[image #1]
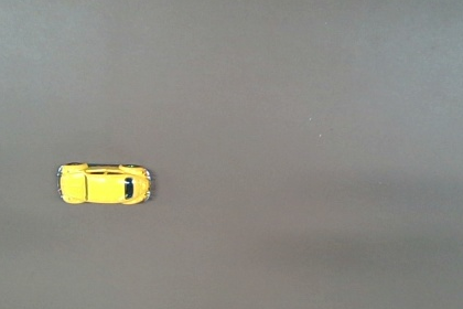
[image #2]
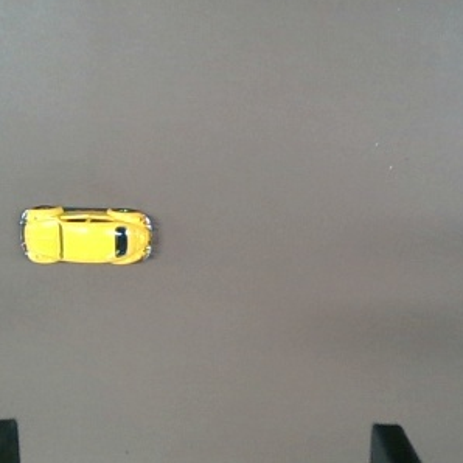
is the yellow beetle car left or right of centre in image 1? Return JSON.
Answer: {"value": "left"}
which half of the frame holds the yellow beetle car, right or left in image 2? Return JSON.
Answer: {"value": "left"}
